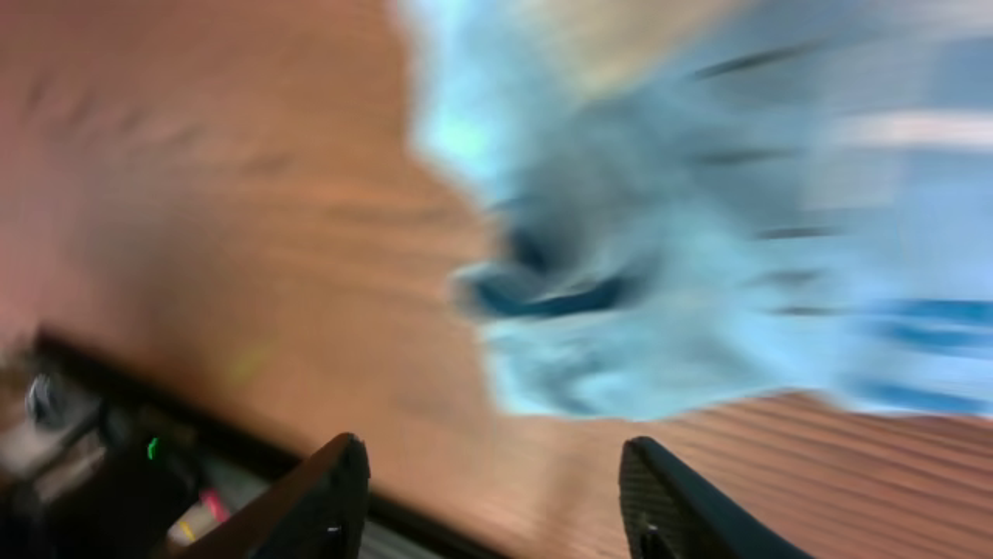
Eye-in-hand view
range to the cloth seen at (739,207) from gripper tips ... 108 mm.
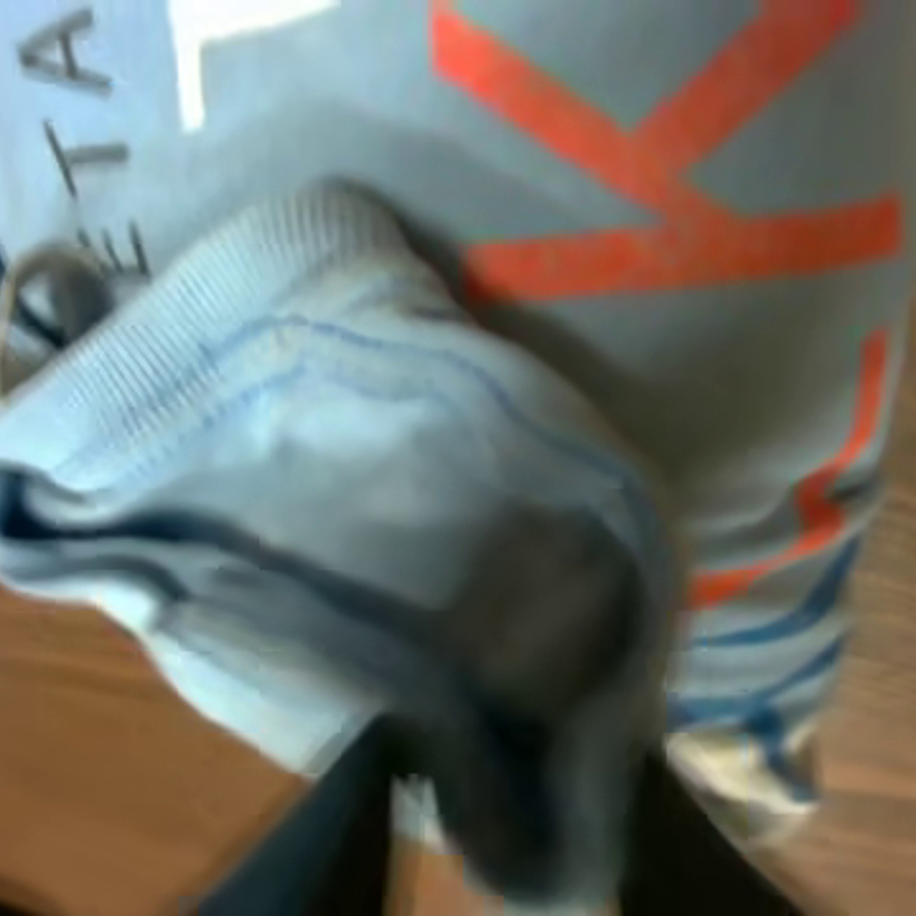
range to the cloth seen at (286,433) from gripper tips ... 54 mm.
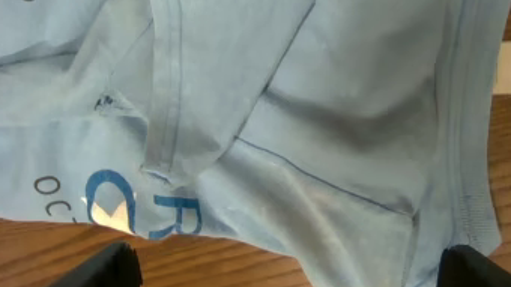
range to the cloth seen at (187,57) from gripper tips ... 180 mm.
